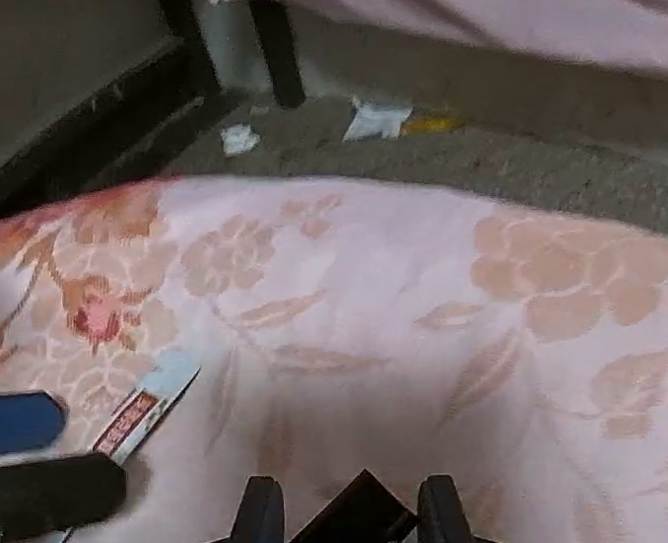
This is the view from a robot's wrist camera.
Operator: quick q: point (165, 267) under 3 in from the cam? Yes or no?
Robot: no
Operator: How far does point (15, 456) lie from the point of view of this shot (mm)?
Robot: about 163 mm
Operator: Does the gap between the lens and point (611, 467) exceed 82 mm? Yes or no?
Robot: yes
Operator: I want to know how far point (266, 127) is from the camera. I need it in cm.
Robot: about 127.8 cm
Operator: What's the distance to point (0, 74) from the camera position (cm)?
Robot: about 107.5 cm
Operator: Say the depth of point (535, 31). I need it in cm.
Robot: about 80.0 cm
